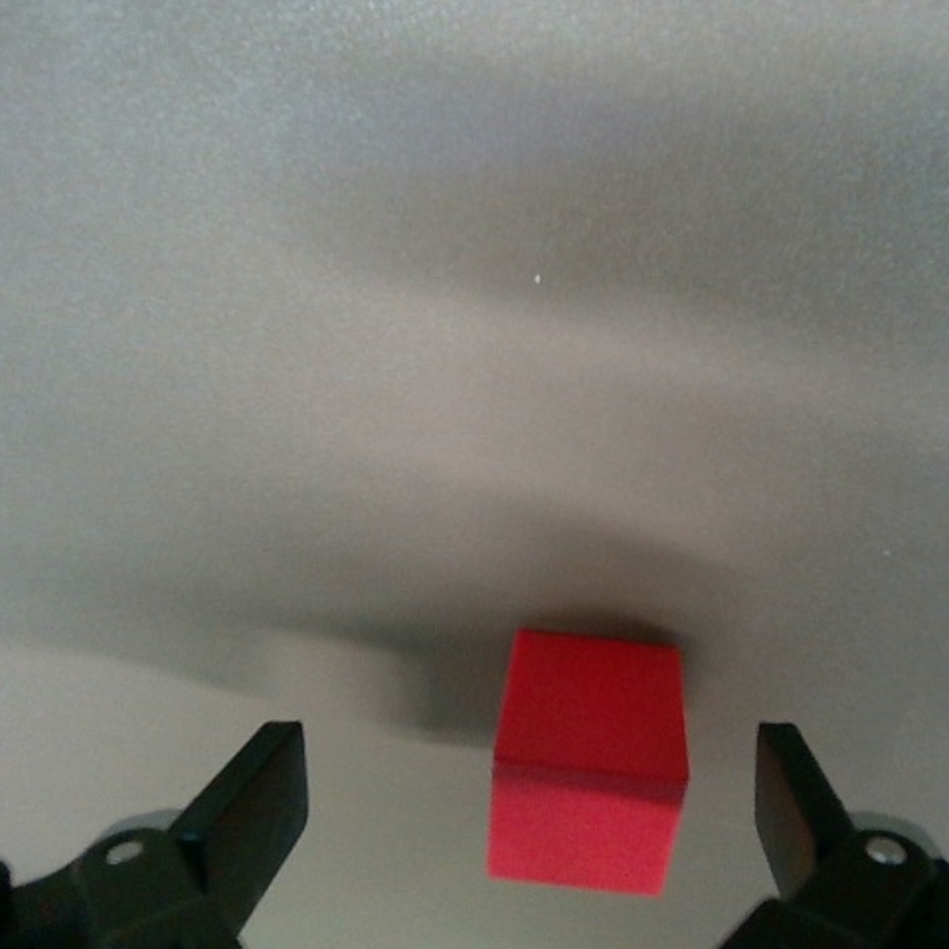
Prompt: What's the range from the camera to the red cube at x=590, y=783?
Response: It's 12.6 cm away.

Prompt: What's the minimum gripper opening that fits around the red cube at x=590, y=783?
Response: Close to 3.2 cm.

